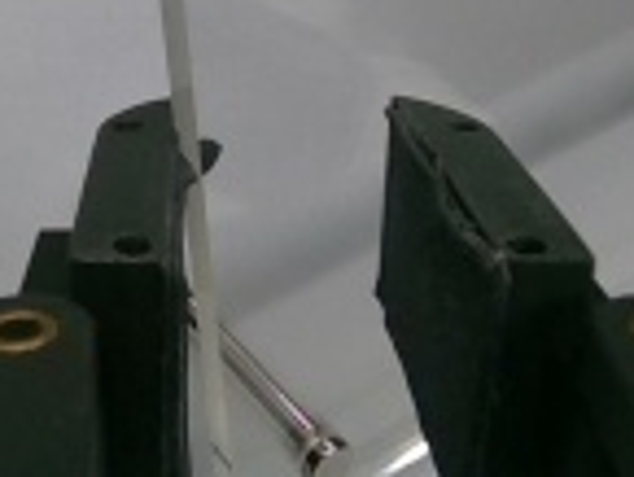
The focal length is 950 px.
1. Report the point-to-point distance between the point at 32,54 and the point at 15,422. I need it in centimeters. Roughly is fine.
15 cm
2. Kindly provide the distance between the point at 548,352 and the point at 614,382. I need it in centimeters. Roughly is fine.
1 cm
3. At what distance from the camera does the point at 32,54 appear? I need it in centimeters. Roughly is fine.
19 cm
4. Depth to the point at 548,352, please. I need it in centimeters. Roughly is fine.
8 cm
